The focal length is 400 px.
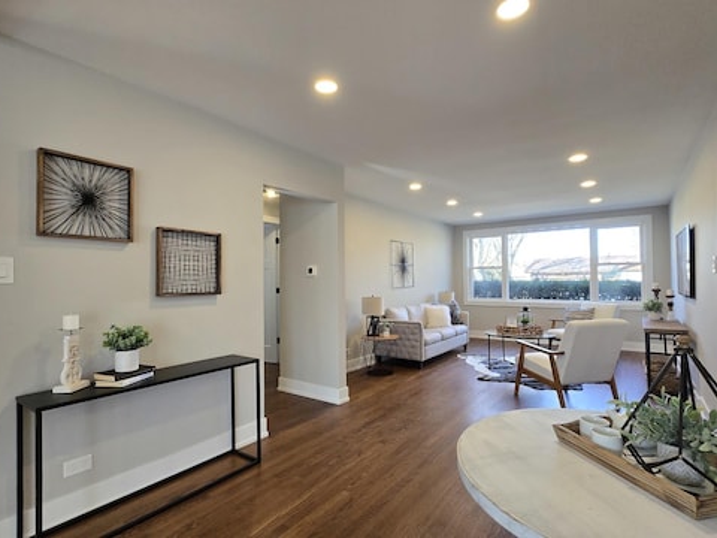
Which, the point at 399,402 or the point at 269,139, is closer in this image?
the point at 269,139

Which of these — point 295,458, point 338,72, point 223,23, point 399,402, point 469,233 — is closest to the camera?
point 223,23

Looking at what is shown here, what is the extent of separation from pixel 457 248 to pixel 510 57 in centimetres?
689

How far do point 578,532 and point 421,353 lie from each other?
4833 millimetres

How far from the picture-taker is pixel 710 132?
10.0 ft

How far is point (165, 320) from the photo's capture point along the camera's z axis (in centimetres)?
262

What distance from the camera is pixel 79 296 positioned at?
223 centimetres

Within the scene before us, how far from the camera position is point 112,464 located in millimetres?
2338

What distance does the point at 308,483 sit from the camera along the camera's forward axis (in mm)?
2511

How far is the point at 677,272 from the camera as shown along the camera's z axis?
5.05 meters

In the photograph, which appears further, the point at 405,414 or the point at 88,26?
the point at 405,414

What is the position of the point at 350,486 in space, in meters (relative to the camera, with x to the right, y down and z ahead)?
(-0.05, 1.35, 2.47)

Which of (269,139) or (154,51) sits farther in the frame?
(269,139)

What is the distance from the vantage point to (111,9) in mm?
1802

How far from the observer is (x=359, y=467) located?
272cm

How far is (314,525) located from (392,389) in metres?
2.57

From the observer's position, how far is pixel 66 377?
2.04m

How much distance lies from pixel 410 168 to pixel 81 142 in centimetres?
298

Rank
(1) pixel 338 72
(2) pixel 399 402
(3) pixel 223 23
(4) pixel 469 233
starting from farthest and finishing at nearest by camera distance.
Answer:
1. (4) pixel 469 233
2. (2) pixel 399 402
3. (1) pixel 338 72
4. (3) pixel 223 23

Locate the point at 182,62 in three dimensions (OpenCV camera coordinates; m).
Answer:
(-0.99, -1.17, 2.24)

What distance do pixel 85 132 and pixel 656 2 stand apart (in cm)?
295

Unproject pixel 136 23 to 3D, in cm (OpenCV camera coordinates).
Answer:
(-106, -117, 189)

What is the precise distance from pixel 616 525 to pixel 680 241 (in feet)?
16.4
